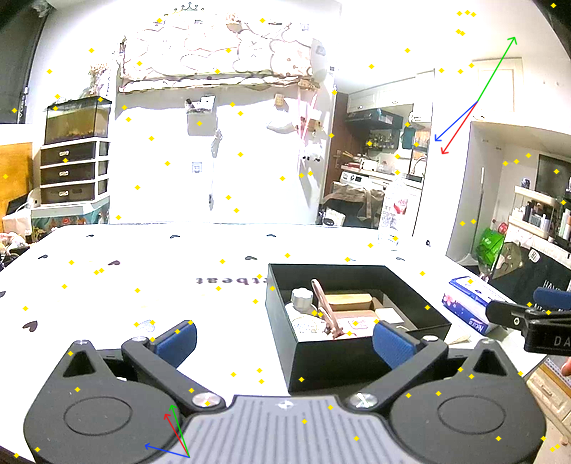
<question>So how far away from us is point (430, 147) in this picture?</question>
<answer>Approximately 180.9cm</answer>
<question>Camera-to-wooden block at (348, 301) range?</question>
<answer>Approximately 38.3cm</answer>
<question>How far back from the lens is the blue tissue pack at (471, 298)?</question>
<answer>Approximately 38.3cm</answer>
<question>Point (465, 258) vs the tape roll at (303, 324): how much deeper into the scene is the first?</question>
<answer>Approximately 136.3cm</answer>
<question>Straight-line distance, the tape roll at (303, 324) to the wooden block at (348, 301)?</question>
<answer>Approximately 8.7cm</answer>
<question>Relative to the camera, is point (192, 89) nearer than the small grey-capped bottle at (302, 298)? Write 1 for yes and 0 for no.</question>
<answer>0</answer>
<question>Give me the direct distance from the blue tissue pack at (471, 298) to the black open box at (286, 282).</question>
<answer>Approximately 32.8cm</answer>
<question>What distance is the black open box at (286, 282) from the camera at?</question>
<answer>Approximately 39.7cm</answer>
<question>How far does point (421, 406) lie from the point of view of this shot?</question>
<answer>Approximately 5.3cm</answer>
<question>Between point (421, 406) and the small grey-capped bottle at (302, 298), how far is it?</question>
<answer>Approximately 31.0cm</answer>
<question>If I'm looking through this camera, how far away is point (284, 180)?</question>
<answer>Approximately 133.3cm</answer>
